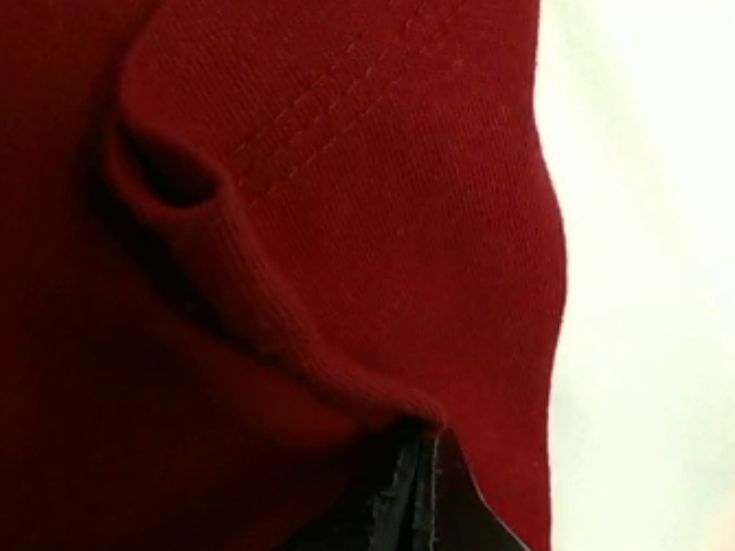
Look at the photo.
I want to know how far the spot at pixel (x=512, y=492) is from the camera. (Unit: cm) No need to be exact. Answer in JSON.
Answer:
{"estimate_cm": 16}
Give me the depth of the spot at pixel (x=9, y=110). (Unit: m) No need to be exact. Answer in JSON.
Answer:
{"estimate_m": 0.09}
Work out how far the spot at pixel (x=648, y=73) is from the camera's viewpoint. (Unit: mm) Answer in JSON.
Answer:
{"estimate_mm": 186}
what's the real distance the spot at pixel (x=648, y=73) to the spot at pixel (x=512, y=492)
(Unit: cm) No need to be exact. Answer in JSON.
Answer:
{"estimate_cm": 10}
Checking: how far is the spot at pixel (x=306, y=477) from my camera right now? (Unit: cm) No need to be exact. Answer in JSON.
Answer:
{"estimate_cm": 13}
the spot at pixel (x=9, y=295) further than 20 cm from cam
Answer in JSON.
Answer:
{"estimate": false}
